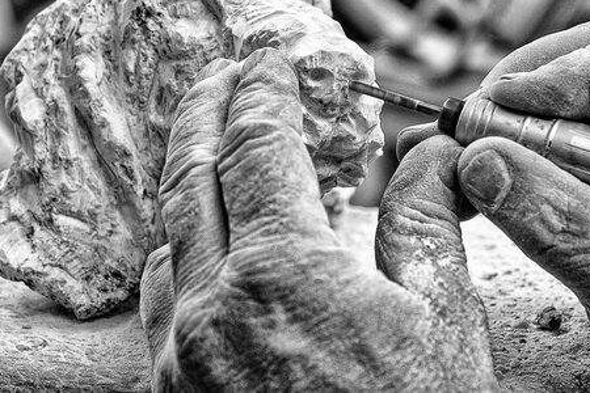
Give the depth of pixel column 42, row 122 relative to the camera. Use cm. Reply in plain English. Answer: Seen from the camera, pixel column 42, row 122 lies at a depth of 54.0 centimetres.
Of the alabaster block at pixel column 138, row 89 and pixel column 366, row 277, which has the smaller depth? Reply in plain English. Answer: Of the alabaster block at pixel column 138, row 89 and pixel column 366, row 277, the lower depth value goes to pixel column 366, row 277.
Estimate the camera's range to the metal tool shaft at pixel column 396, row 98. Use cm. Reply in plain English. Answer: The z-distance from the camera to the metal tool shaft at pixel column 396, row 98 is 44.6 centimetres.
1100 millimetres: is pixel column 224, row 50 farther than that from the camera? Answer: No.
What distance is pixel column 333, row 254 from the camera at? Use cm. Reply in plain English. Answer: Measured from the camera, pixel column 333, row 254 is 40.7 centimetres away.
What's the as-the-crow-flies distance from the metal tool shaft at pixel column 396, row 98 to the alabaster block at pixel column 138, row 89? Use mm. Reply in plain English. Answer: The vector from the metal tool shaft at pixel column 396, row 98 to the alabaster block at pixel column 138, row 89 has a length of 122 millimetres.
